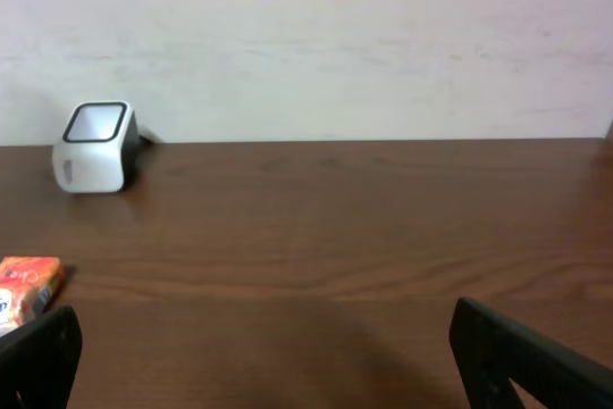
With y pointing up, when moving the mouse from the packet near (9, 298) to the scanner near (94, 148), is the vertical offset negative or positive?

positive

In a depth image where larger numbers mean farther from the camera, which would have the smaller value, the packet near (9, 298) or the scanner near (94, 148)?

the packet

Because of the scanner near (94, 148), which side of the frame is the safe lane, left or right?

right

Which side of the packet near (9, 298) is its far side from the gripper, left or right, as the camera sees it?

left

Which half of the photo, right or left, would you crop off to get rid of the packet near (9, 298)?

left

